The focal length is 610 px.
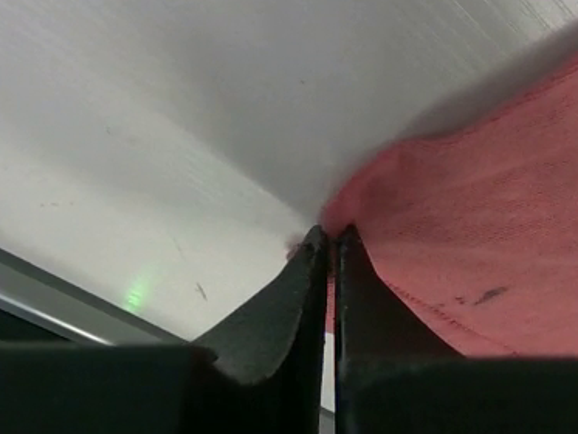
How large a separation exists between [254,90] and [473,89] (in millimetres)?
42

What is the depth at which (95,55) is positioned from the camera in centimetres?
12.2

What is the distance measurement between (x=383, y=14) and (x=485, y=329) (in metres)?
0.104

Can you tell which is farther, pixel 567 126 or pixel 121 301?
pixel 121 301

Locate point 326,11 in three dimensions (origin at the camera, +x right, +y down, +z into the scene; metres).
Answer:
(0.006, -0.035, 0.101)

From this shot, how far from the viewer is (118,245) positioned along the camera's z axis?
7.07 inches

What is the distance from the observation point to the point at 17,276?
21.0 centimetres

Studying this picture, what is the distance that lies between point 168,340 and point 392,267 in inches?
3.99

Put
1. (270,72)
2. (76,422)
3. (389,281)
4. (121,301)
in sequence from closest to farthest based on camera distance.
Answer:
(76,422)
(270,72)
(389,281)
(121,301)

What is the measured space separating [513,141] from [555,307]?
0.062 m

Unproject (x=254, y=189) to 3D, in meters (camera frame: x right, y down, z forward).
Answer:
(-0.008, -0.007, 0.145)

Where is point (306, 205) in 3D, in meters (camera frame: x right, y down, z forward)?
(0.004, -0.003, 0.145)

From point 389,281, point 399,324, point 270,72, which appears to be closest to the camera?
point 399,324

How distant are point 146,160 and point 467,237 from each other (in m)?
0.077

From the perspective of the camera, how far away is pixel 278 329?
0.297ft

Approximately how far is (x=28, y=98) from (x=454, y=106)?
9.2 centimetres

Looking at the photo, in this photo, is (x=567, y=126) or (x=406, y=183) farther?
(x=406, y=183)

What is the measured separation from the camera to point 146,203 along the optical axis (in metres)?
0.160

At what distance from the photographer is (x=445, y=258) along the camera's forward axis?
0.481 ft

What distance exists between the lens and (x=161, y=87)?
125 millimetres

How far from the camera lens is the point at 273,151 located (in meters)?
0.132

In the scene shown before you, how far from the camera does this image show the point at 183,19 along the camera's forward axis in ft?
0.359
